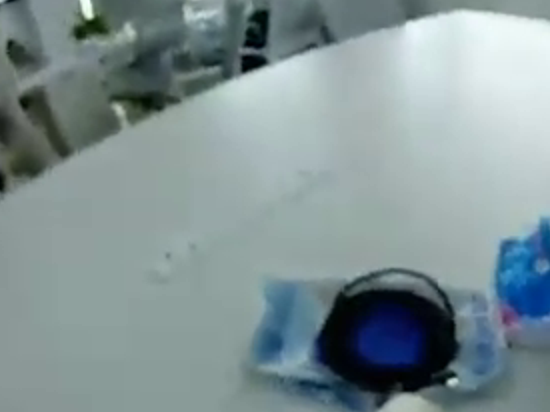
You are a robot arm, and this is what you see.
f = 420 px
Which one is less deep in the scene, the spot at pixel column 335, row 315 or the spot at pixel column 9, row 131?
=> The spot at pixel column 335, row 315
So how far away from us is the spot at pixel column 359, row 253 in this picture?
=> Roughly 44.3 cm
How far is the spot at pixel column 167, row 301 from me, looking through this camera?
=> Roughly 43.7 cm
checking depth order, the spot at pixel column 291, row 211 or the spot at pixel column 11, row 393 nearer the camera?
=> The spot at pixel column 11, row 393
